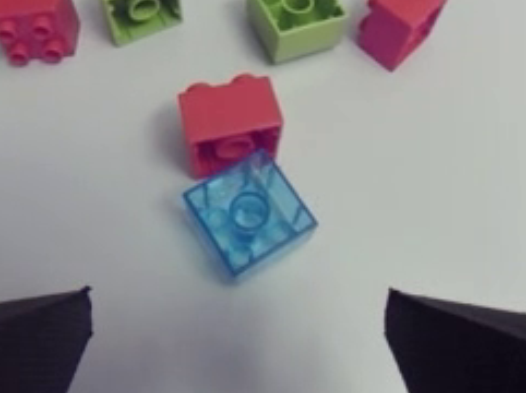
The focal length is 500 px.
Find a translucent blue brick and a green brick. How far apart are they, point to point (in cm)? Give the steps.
Translucent blue brick: at (247, 208), depth ~ 15.7 cm
Green brick: at (291, 1), depth ~ 19.6 cm
Gap across the image ~ 8.5 cm
Depth gap = 19.6 - 15.7 = 3.9 cm
Distance = sqrt(gap across the image**2 + depth gap**2) = sqrt(8.5**2 + 3.9**2) = 9.4 cm
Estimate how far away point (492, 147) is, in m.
0.193
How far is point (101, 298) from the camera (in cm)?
16.5
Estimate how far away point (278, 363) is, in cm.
15.9
